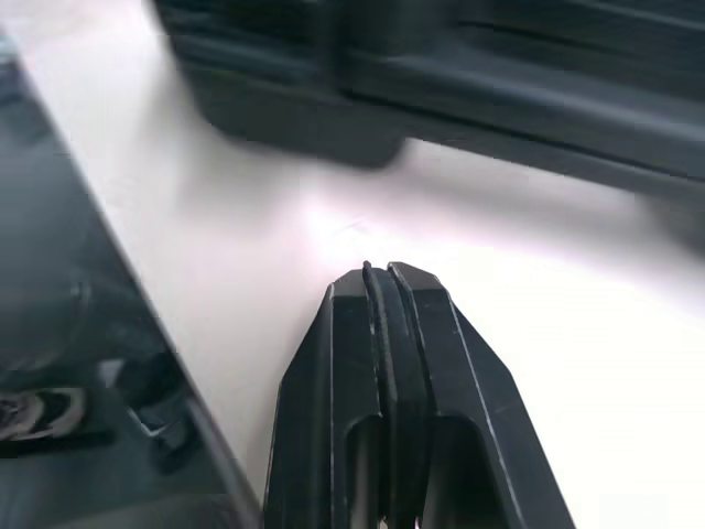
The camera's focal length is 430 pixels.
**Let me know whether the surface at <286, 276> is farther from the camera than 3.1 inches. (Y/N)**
Y

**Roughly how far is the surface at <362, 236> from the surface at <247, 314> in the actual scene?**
About 1.4 inches

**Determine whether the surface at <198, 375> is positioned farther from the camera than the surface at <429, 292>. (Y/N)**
Y

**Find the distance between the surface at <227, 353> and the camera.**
About 3.8 inches

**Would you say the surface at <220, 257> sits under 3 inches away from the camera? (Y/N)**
N

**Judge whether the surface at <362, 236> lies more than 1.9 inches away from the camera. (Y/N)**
Y

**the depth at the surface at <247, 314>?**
About 3.9 inches

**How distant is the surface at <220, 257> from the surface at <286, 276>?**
About 0.7 inches

